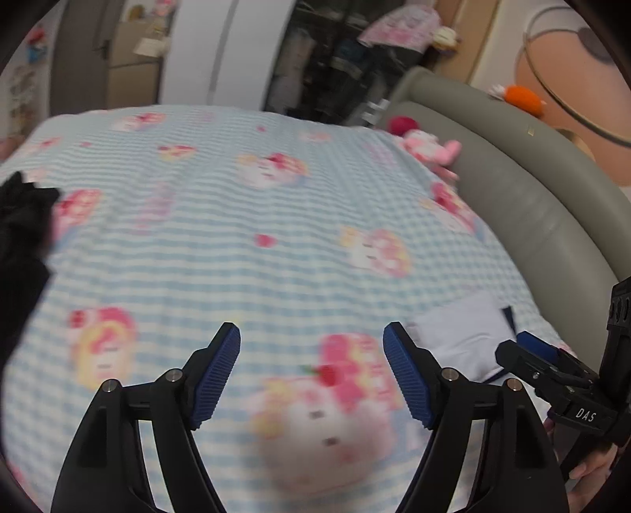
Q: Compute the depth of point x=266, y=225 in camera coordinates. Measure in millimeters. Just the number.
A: 459
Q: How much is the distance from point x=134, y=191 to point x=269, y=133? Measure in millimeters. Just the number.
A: 532
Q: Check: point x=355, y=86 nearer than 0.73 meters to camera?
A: Nope
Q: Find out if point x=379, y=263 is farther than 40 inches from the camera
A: Nope
